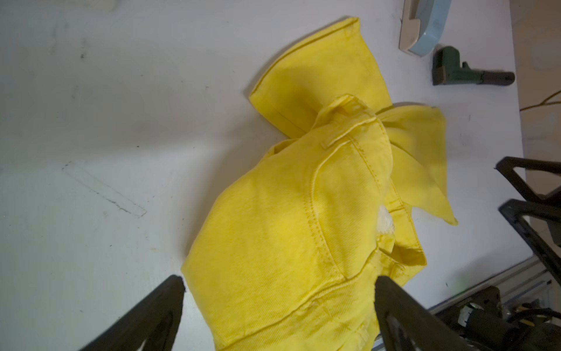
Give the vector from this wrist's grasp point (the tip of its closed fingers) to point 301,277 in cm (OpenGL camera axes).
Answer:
(1.9, -3.2, -7.6)

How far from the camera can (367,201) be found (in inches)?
6.80

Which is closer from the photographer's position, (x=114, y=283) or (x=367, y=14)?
(x=114, y=283)

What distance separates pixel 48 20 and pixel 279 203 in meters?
0.300

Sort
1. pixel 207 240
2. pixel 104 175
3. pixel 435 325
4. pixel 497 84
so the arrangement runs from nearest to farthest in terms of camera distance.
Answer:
pixel 435 325, pixel 207 240, pixel 104 175, pixel 497 84

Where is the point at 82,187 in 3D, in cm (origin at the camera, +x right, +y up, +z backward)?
(-21.4, -1.2, -21.2)

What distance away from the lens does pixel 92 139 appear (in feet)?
0.704

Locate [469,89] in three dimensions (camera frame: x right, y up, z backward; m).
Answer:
(0.388, 0.163, -0.398)

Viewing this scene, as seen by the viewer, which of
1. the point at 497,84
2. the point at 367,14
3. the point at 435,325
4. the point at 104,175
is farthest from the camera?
the point at 497,84

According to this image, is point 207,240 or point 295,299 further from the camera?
point 207,240

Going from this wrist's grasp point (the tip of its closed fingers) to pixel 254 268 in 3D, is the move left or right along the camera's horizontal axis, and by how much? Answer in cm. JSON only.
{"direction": "left", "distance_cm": 2.3}

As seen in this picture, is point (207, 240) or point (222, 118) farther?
point (222, 118)

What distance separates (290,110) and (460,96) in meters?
0.366

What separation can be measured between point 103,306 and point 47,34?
277mm

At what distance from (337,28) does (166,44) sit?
0.814 ft

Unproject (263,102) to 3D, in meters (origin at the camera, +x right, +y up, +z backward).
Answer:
(-0.023, 0.094, -0.270)

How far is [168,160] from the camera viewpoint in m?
0.236

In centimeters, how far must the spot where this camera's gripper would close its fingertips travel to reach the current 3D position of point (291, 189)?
9.5

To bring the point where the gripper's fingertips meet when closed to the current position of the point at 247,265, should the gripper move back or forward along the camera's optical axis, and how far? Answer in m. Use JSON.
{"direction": "forward", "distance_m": 0.084}

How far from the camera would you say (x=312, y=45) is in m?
0.292

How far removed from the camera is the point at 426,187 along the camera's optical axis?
1.078 ft

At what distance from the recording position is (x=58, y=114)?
20.6 centimetres

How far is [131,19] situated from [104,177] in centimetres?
17.2

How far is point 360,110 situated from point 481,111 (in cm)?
41.1

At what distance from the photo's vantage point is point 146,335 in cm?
6.9

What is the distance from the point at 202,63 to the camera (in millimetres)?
249

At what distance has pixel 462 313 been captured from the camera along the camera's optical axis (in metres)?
0.373
